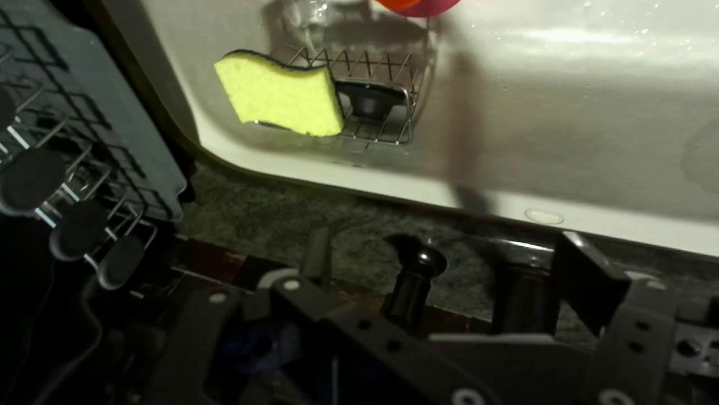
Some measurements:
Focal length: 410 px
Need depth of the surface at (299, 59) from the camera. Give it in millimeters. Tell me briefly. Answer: About 518 mm.
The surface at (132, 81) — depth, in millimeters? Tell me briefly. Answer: The surface at (132, 81) sits about 379 mm away.
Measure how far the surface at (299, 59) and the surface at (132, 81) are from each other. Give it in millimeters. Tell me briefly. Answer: The distance is about 204 mm.
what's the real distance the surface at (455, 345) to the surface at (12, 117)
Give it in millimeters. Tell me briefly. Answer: Around 356 mm, point to point.
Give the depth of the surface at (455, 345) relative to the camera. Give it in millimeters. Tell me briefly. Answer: Roughly 96 mm.
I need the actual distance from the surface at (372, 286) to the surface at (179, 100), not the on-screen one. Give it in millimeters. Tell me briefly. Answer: Close to 289 mm.
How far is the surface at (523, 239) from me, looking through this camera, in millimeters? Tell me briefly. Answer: 339 mm, roughly.
